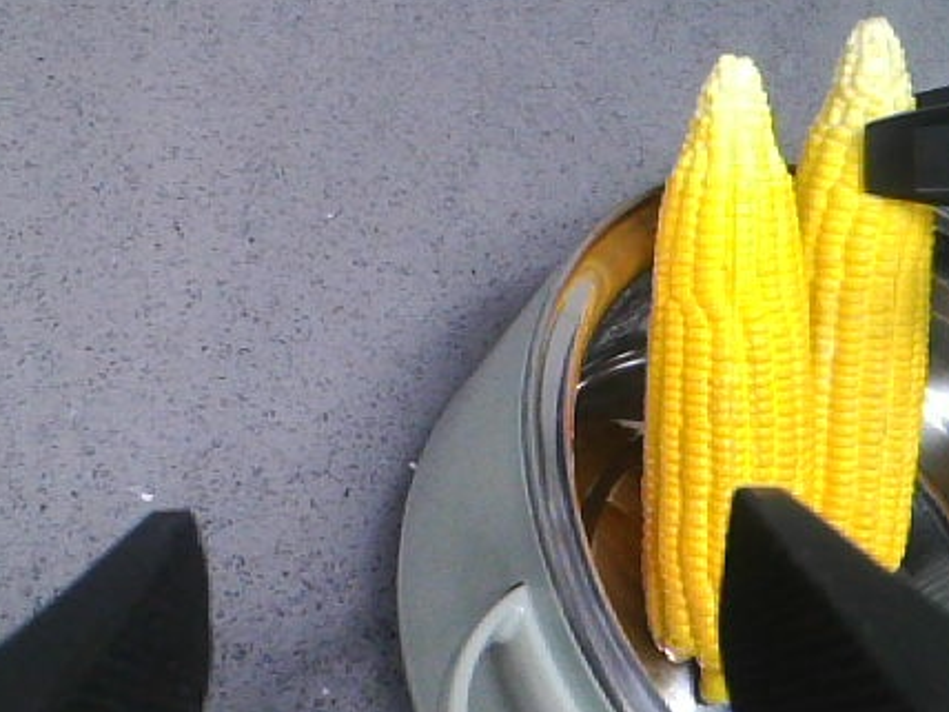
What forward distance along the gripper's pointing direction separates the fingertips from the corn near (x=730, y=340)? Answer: 184 mm
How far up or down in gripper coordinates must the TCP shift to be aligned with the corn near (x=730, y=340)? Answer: 55 mm down
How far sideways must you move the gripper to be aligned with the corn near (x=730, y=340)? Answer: 79 mm to the right
